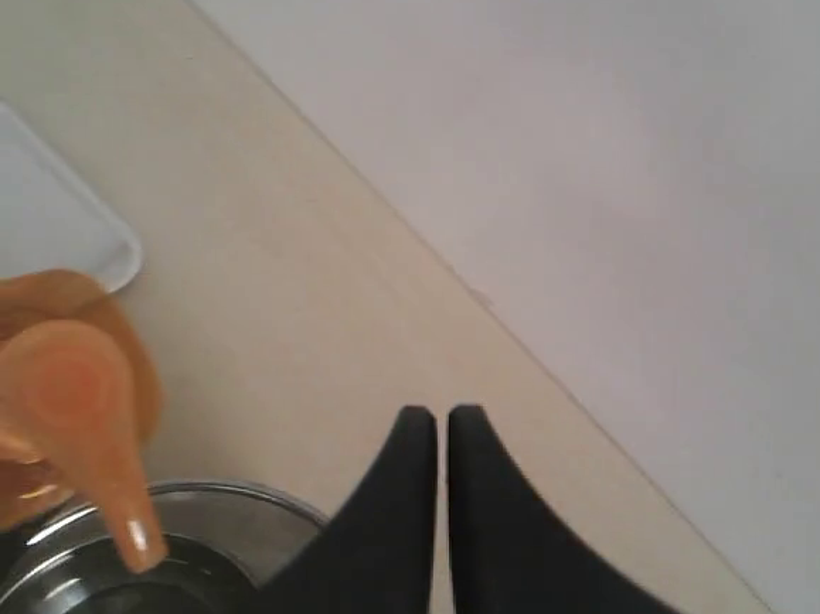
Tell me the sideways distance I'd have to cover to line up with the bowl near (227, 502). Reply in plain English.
The lateral shift required before the jaws line up with the bowl near (227, 502) is 111 mm left.
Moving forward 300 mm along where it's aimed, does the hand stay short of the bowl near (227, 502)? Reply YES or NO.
NO
